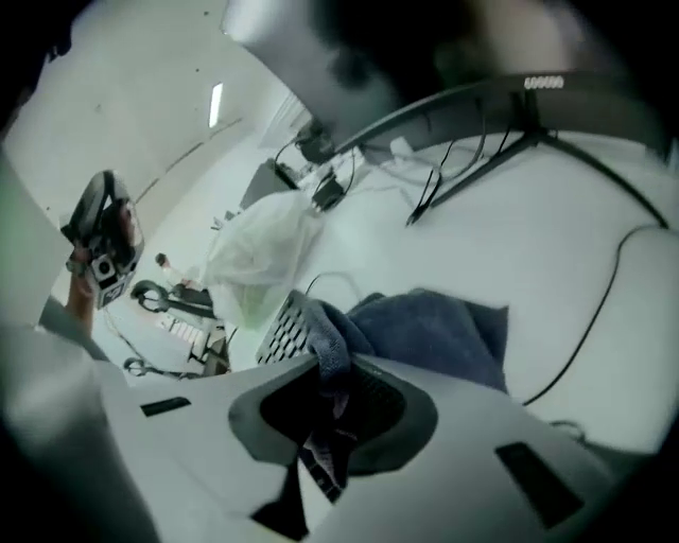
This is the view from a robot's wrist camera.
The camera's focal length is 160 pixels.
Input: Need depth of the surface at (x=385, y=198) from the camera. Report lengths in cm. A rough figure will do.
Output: Roughly 27 centimetres
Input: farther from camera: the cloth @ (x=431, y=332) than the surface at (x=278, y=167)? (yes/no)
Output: No
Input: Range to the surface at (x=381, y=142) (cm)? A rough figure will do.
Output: Roughly 29 centimetres
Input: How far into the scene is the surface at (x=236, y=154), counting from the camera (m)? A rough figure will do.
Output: Roughly 3.05 metres
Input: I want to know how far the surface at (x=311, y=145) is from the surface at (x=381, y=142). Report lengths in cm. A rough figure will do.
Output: Roughly 156 centimetres
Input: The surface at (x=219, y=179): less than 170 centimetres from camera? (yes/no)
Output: No
